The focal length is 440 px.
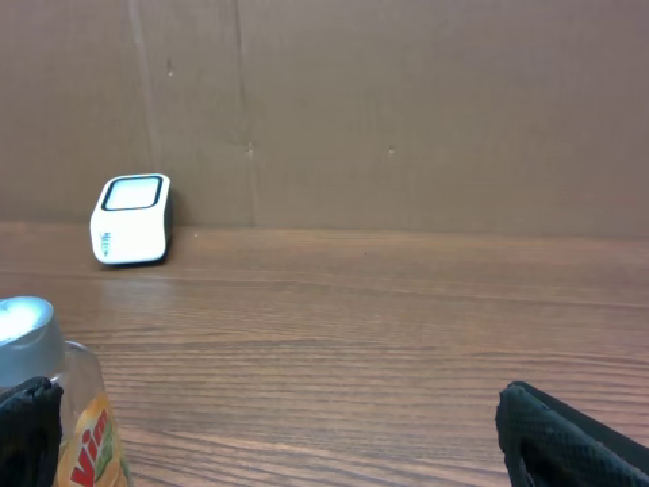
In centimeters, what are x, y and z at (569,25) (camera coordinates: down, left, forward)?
(-24.5, -27.3, 51.0)

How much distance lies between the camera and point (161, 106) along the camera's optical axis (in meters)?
0.591

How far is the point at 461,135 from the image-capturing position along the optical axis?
1.880 feet

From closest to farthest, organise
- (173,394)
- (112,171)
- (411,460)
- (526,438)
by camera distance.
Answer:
(526,438)
(411,460)
(173,394)
(112,171)

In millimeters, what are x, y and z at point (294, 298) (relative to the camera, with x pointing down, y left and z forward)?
(59, 34, 477)

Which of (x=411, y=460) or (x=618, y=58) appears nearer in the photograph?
(x=411, y=460)

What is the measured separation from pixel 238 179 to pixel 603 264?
476 mm

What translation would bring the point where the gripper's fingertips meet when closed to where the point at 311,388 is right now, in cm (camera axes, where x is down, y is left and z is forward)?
(8.3, 0.3, 26.0)

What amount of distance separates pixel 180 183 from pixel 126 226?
0.473ft

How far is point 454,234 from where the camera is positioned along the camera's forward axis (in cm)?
62.3

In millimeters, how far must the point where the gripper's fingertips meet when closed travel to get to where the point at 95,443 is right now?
147

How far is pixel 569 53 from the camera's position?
0.522 m

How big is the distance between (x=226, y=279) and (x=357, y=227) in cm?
21.6

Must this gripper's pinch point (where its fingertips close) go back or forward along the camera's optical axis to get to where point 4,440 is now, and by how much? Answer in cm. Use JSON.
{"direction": "back", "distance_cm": 2.6}

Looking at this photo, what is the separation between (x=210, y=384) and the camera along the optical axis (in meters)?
0.356

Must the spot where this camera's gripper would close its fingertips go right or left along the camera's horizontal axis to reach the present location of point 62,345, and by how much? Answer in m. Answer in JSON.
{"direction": "left", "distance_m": 0.104}

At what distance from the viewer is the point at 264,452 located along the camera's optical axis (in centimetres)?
29.9

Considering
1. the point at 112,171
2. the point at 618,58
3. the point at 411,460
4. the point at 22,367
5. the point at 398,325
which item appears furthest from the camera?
the point at 112,171

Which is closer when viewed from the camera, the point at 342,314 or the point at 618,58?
the point at 342,314

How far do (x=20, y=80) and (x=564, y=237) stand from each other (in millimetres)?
793

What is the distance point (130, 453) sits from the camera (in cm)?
29.4

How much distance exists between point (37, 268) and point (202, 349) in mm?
301

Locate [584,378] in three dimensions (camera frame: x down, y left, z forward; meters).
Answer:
(0.109, -0.209, 0.370)

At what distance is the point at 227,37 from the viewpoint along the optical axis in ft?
1.793

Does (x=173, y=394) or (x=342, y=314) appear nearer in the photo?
(x=173, y=394)

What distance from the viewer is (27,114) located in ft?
2.022

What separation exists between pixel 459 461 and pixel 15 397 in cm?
29.0
